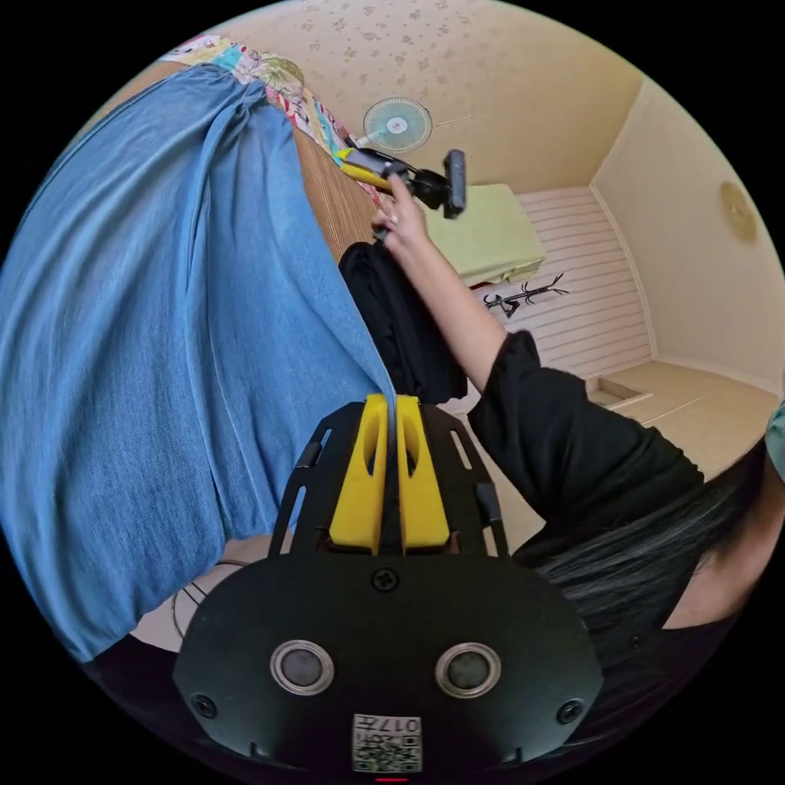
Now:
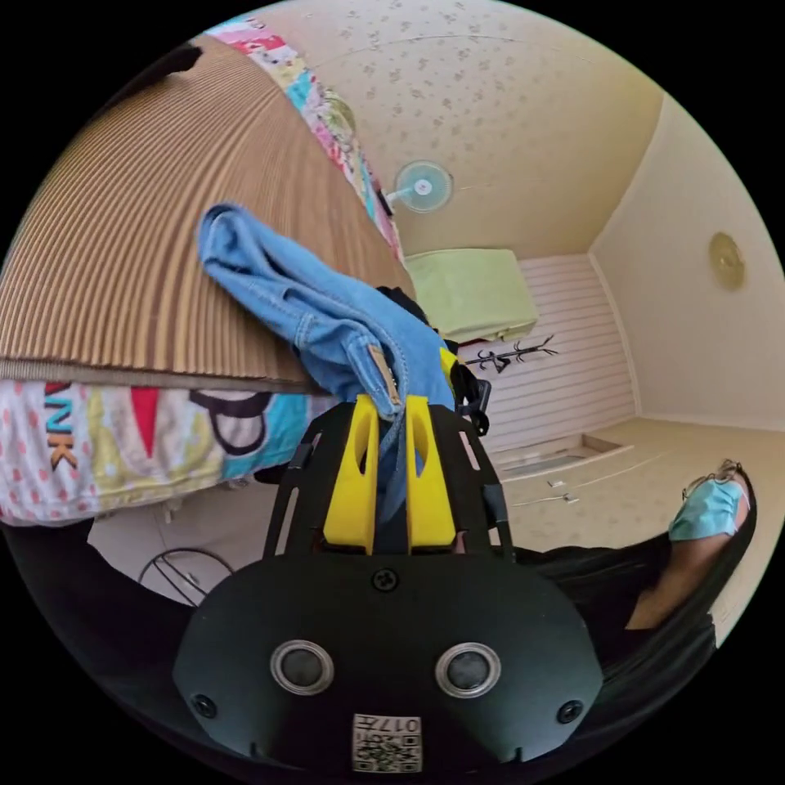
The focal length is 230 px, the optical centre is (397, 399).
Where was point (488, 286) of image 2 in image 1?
[486, 225]
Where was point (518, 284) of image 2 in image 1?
[519, 221]
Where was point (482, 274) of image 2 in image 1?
[478, 212]
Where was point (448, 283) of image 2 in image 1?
[441, 225]
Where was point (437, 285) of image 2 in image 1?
[430, 229]
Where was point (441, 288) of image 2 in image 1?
[434, 231]
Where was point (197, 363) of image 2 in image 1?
moved
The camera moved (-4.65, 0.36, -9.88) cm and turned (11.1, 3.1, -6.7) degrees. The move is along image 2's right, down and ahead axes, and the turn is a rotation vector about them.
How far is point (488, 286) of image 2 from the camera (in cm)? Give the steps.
Match in image 1: (486, 225)
Lens distortion: too large to triangulate
Depth ≈ 200.7 cm
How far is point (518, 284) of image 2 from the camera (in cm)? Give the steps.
Match in image 1: (519, 221)
Lens distortion: too large to triangulate
Depth ≈ 199.9 cm
